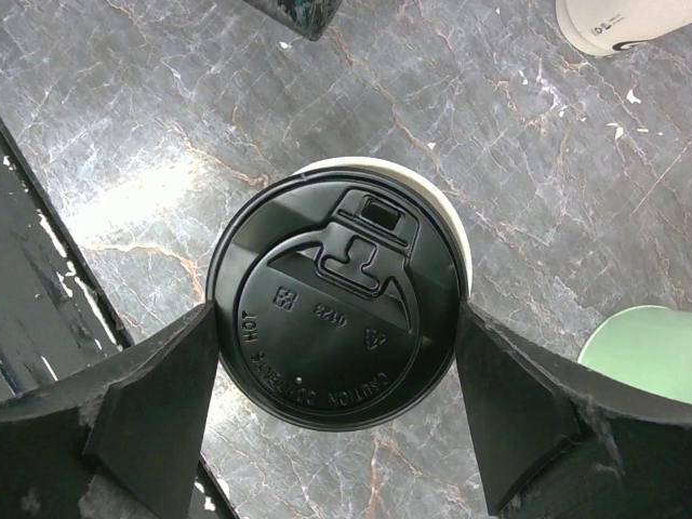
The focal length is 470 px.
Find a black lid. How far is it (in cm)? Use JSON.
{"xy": [336, 275], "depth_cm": 14.6}
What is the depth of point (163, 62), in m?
0.267
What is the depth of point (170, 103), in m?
0.269
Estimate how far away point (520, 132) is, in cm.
29.6
